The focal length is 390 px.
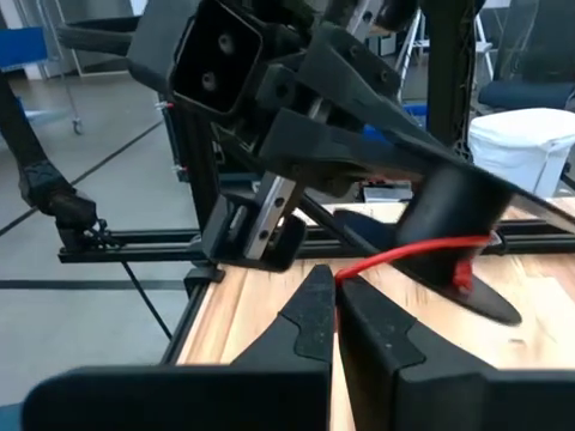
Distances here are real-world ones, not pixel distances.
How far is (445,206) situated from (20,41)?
4422 millimetres

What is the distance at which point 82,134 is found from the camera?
4234 millimetres

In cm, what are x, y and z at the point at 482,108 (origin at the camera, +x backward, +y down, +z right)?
(-250.8, -70.6, 128.4)

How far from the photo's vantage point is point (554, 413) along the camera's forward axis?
0.036m

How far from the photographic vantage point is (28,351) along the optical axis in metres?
1.539

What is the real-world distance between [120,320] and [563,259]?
1.613m

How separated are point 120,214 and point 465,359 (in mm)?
2614

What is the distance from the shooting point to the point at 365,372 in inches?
2.91

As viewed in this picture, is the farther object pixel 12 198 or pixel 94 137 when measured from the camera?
pixel 94 137

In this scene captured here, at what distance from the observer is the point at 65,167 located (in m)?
3.361

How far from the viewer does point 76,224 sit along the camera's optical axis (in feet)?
2.089

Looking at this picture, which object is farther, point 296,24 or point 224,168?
point 224,168

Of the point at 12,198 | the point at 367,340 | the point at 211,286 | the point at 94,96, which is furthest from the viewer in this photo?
the point at 94,96

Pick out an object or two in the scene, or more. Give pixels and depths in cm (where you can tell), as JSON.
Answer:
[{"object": "tilted reel", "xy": [459, 222], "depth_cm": 11.3}, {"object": "red strand", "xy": [417, 246]}]

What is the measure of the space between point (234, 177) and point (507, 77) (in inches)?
78.31

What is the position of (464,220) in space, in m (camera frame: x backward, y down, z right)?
(-0.112, 0.002, 0.052)

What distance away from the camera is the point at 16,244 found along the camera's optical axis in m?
2.290

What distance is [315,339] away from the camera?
2.57 inches
